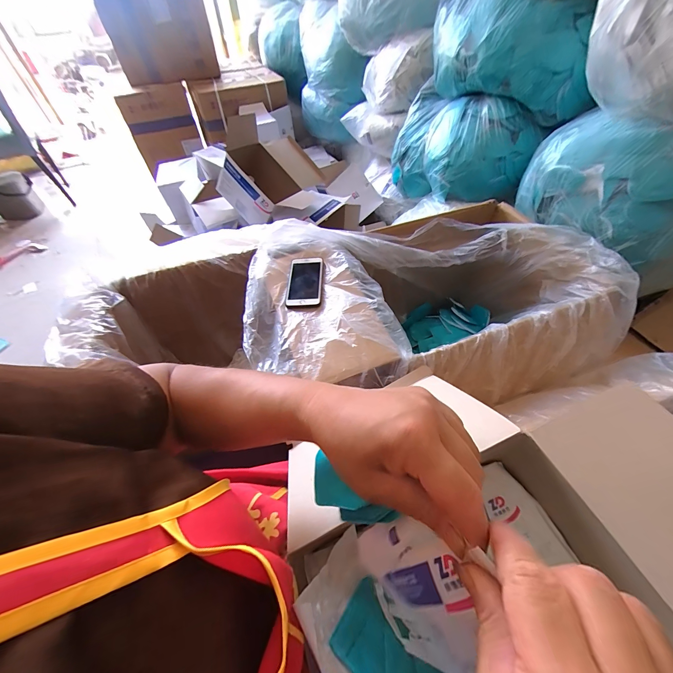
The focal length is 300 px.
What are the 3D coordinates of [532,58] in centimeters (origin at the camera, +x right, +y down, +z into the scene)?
(65.7, -93.2, 100.9)

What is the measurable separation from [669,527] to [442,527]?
20.7 cm

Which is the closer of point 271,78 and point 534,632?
point 534,632

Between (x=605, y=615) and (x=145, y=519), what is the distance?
0.229 m

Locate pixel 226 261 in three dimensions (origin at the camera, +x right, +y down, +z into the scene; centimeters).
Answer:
(-29.2, -20.0, 80.1)

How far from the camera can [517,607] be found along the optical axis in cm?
12.2

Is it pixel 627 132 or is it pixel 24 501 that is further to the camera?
pixel 627 132

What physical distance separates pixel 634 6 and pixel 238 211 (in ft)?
4.263

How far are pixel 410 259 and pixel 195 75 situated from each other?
7.460ft

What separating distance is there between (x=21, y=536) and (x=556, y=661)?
0.227 metres

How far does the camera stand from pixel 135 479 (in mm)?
198

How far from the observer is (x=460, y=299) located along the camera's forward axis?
116.6 centimetres

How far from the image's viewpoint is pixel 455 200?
4.091 feet

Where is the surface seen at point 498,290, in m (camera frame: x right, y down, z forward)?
(0.540, -0.155, 1.001)

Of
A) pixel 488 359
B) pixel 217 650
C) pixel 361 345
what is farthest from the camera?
pixel 488 359

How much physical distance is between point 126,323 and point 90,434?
0.660 m

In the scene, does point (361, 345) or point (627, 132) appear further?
point (627, 132)

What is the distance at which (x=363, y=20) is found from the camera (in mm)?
1445

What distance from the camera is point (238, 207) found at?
1.304m

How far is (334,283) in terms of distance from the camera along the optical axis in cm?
70.8

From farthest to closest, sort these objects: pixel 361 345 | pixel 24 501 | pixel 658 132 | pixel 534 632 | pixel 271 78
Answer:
1. pixel 271 78
2. pixel 658 132
3. pixel 361 345
4. pixel 24 501
5. pixel 534 632

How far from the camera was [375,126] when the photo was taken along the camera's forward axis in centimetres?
155.8

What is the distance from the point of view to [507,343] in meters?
0.626
